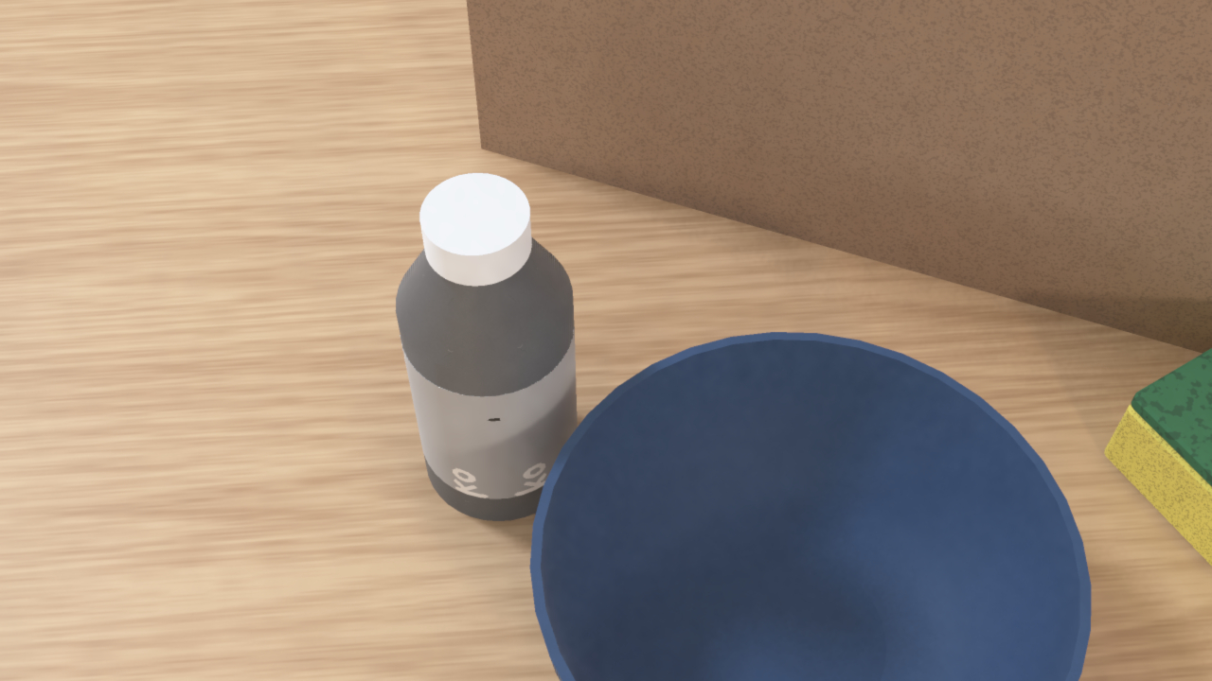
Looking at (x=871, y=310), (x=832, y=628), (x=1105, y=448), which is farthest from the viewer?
(x=871, y=310)

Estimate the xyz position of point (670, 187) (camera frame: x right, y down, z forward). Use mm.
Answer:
(25, -60, 542)

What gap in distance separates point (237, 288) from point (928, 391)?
0.258 m

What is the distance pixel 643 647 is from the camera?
16.90 inches

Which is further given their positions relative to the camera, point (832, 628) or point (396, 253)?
point (396, 253)

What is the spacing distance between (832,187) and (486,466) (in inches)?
6.72

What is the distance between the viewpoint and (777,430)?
0.455 meters

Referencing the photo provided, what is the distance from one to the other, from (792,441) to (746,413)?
18 millimetres

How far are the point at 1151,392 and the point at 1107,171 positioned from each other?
74 millimetres

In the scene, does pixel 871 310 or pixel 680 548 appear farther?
pixel 871 310

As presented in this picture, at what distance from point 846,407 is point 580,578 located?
0.103 m

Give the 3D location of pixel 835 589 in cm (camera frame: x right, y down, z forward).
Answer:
(7.3, 8.0, 44.5)

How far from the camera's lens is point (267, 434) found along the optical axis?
485 millimetres

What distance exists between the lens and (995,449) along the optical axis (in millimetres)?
422

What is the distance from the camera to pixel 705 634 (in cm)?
43.6

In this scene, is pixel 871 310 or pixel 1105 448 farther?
pixel 871 310

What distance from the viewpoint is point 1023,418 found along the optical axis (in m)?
0.489

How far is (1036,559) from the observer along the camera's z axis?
411mm

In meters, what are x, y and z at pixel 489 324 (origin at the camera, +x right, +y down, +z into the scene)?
(-0.033, -0.004, 0.389)

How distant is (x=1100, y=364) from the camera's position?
1.650ft

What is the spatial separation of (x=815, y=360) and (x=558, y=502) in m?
0.096

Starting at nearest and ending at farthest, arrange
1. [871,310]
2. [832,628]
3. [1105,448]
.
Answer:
[832,628] → [1105,448] → [871,310]

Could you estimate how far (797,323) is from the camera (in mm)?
514
